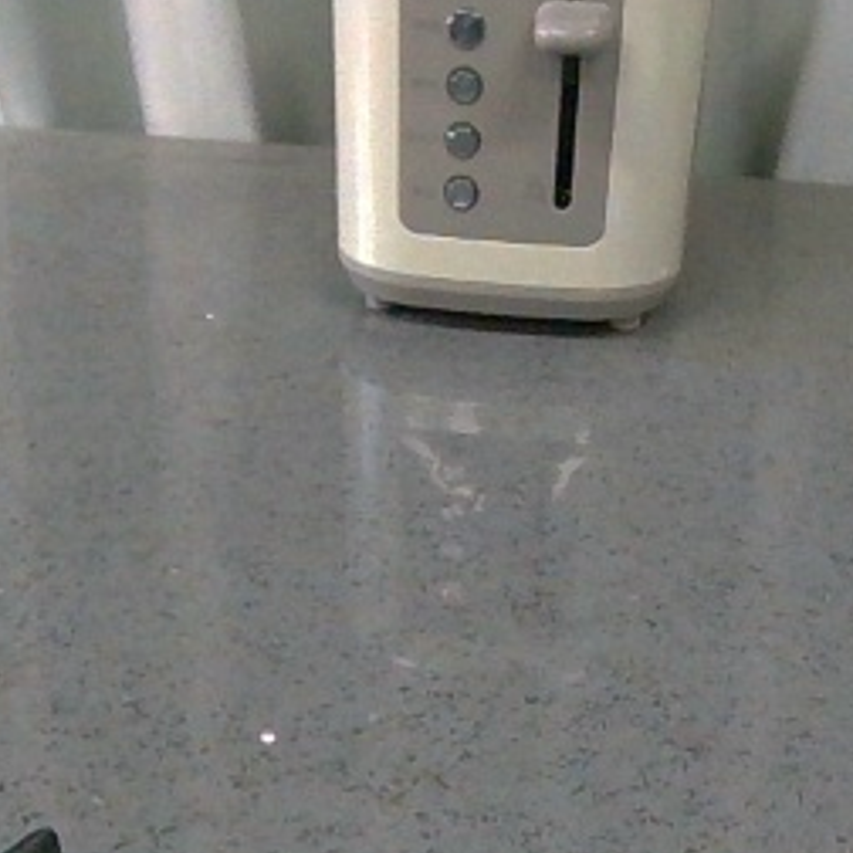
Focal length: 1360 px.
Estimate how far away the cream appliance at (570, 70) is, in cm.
52.8
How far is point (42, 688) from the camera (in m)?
0.358
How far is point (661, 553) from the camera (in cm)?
42.7
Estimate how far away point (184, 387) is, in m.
0.525
